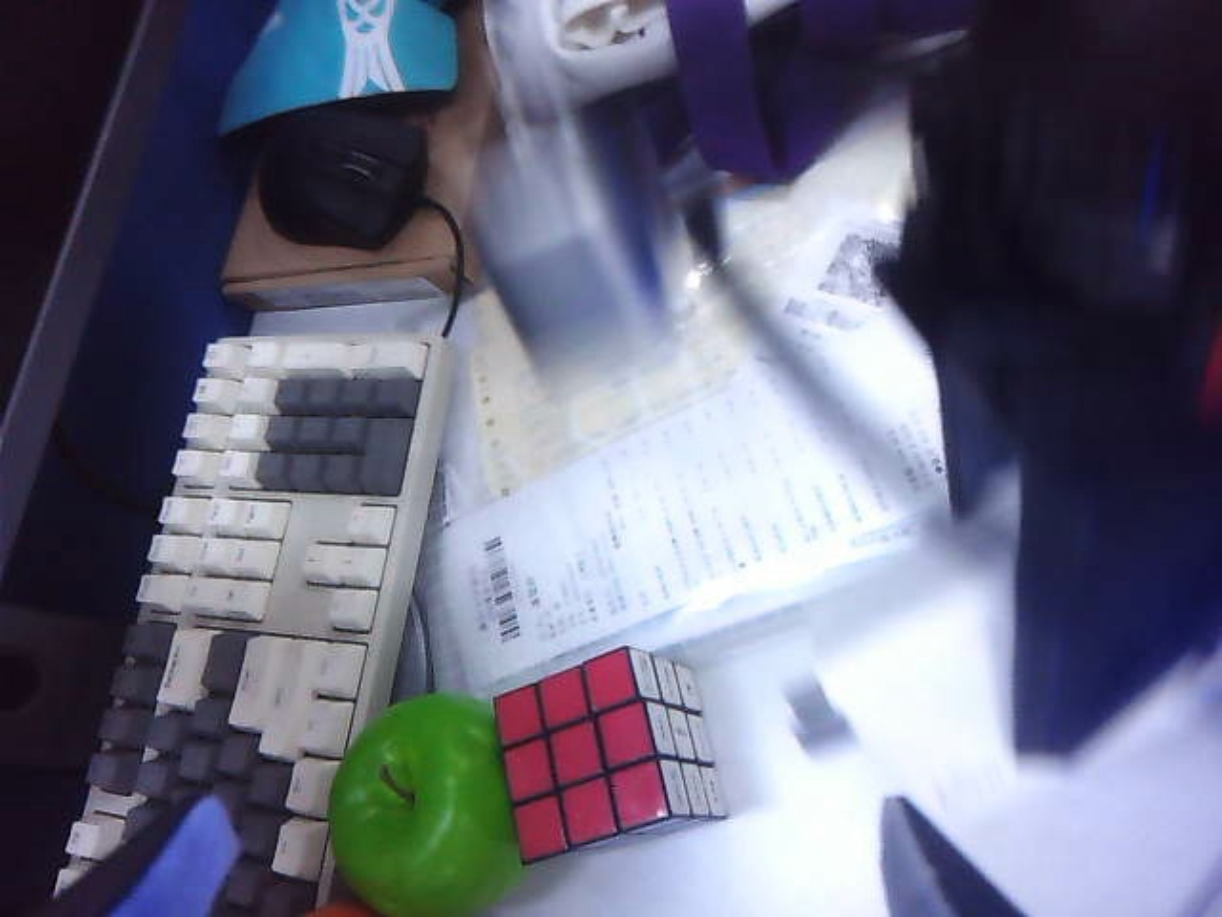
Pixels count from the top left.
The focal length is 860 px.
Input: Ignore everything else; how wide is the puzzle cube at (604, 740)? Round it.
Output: 3 inches
